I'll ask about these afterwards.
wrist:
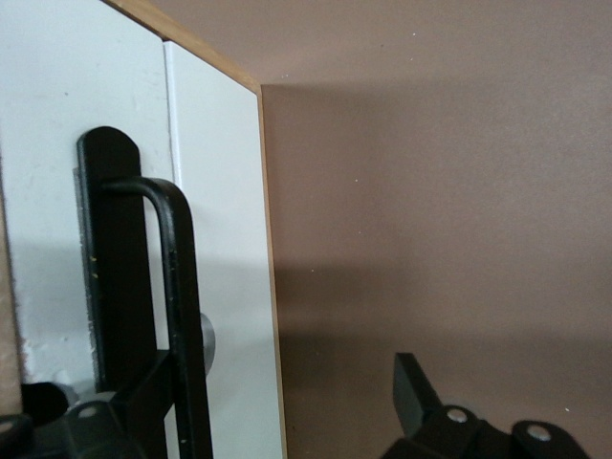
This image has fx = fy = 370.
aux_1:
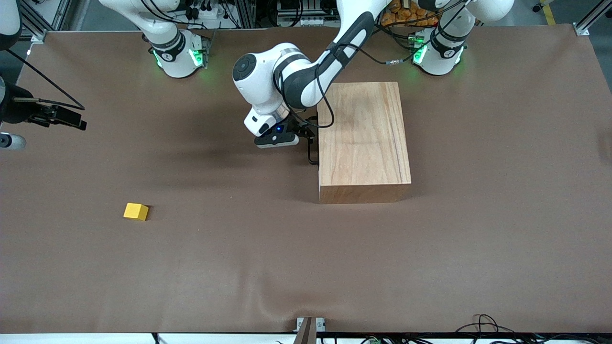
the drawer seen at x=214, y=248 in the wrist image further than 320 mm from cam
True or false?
False.

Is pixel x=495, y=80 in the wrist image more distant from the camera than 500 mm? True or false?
False.

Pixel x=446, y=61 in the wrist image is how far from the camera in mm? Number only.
246

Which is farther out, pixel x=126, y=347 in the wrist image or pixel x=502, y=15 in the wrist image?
pixel x=502, y=15 in the wrist image

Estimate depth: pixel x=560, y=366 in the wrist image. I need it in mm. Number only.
235

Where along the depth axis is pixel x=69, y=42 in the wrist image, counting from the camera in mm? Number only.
142

